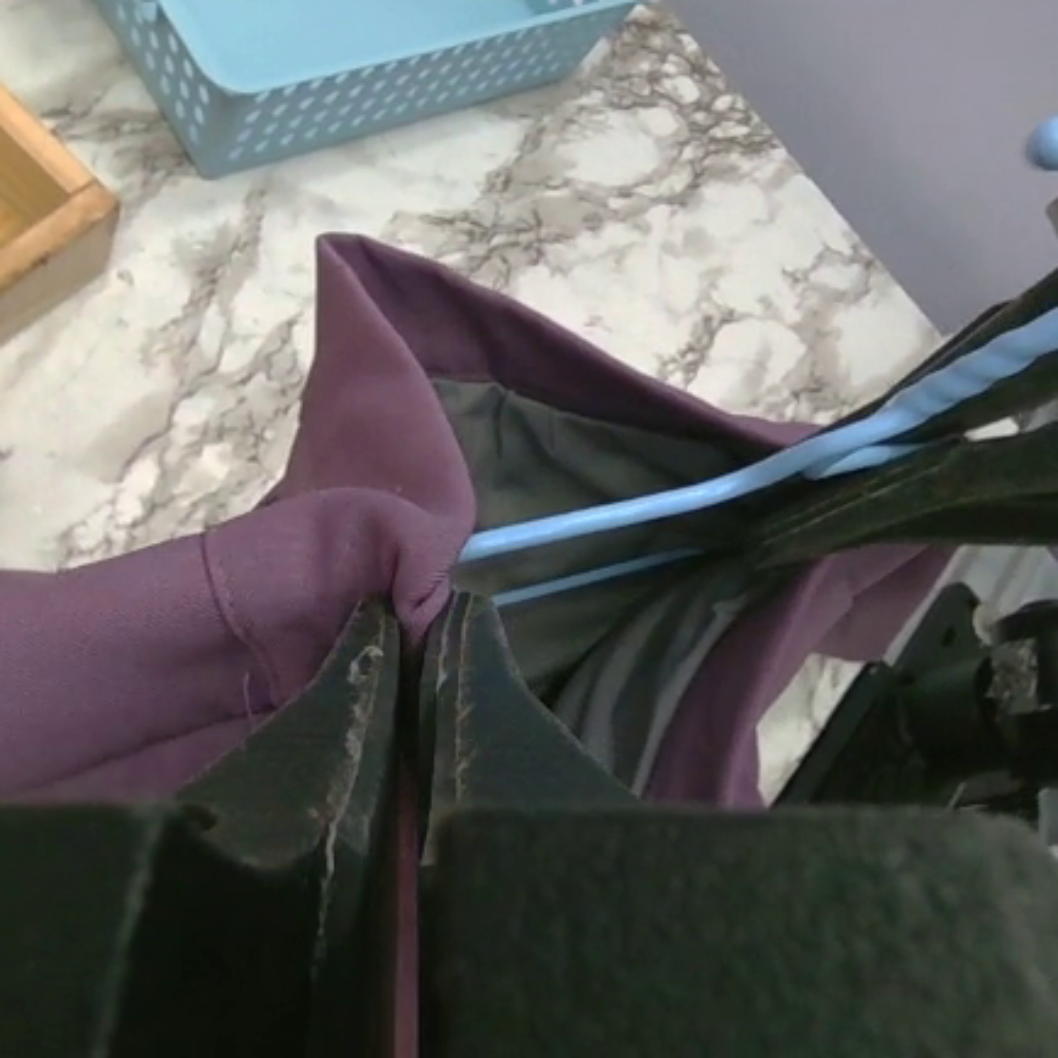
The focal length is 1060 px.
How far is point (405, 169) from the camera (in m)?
0.596
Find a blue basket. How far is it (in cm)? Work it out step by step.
Pixel: (325, 10)
Edge pixels: (115, 31), (610, 31)
Apparent size = 610 - 115 = 495 px
True size: about 27.8 cm
Distance = focal length * true size / apparent size = 1060 * 27.8 / 495 = 59.5 cm
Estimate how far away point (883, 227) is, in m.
0.799
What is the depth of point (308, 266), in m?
0.546
